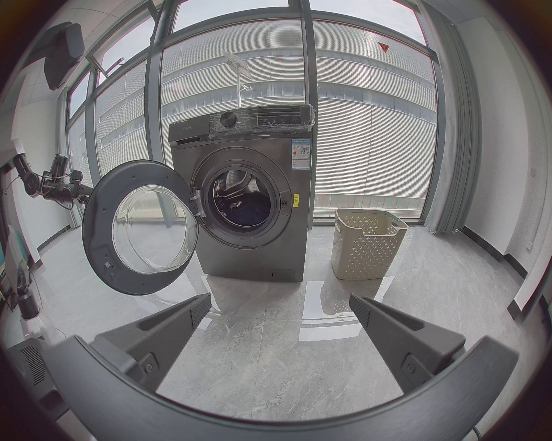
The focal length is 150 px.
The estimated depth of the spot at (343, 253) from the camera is 28.4 inches.
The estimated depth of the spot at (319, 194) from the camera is 52.1 inches.
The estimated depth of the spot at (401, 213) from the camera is 54.4 inches.
